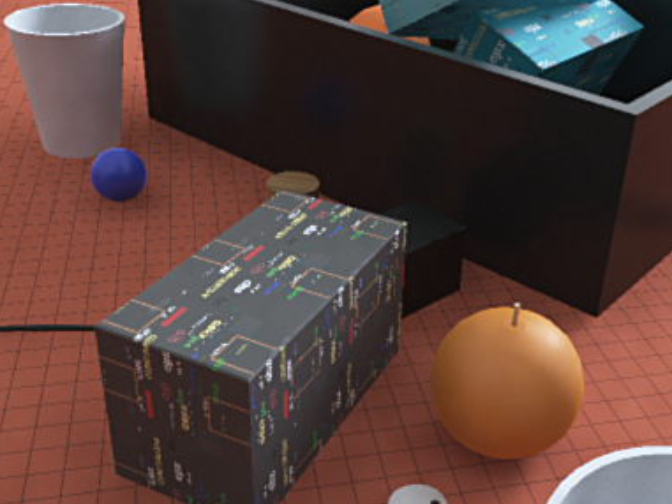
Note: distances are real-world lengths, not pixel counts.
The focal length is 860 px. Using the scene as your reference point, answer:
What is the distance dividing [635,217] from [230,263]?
226mm

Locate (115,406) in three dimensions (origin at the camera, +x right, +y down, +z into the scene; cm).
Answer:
(-8.5, 5.9, 34.4)

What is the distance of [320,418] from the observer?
14.43 inches

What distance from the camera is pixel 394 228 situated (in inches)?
15.48

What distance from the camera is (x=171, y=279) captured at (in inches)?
13.95

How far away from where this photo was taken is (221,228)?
545mm

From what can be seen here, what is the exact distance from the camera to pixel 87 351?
1.435ft

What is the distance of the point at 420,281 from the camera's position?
1.504 feet

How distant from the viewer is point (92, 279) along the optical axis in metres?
0.493

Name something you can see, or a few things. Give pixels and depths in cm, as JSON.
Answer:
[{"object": "cup", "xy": [71, 74], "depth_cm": 59.0}, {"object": "ball", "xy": [119, 175], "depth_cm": 55.1}, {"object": "box", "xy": [253, 355], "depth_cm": 31.2}]

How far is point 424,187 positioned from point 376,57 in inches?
3.26

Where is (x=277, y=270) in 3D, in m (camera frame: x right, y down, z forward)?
(-0.024, 0.008, 0.361)

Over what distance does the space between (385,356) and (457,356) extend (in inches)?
2.91

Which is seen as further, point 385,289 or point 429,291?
point 429,291

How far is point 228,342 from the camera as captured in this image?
318mm

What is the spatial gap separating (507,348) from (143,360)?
14.0cm
